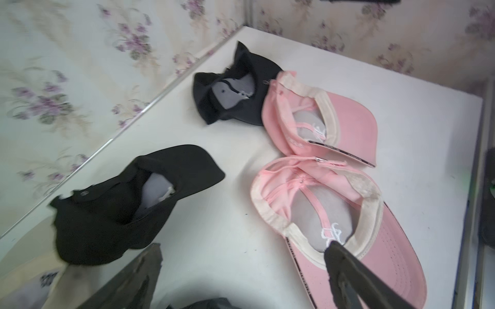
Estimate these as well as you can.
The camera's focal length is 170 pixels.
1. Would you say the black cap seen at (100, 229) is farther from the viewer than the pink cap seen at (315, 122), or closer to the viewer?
closer
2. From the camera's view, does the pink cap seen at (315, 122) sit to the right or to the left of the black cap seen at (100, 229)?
right
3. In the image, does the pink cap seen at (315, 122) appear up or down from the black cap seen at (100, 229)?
up
